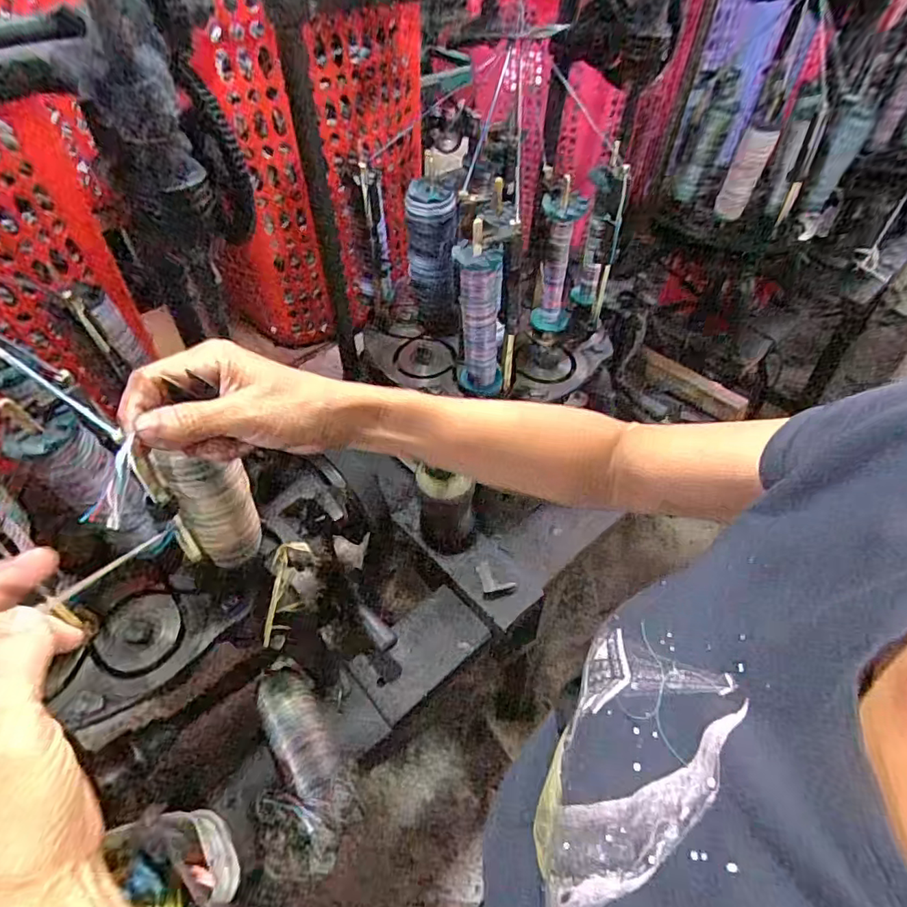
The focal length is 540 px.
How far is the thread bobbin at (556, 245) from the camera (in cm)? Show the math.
Edge pixels: (568, 175), (540, 333)
True span ≈ 17.9 cm
Span in pixels = √((568 − 540)² + (333 − 175)²) = 160 px
Depth = focal length × true span / span in pixels = 540 × 17.9 / 160 = 60.4 cm
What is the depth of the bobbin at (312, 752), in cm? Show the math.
Edge pixels: (300, 667), (312, 875)
True span ≈ 20.6 cm
Span in pixels = √((312 − 300)² + (875 − 667)²) = 208 px
Depth = focal length × true span / span in pixels = 540 × 20.6 / 208 = 53.5 cm
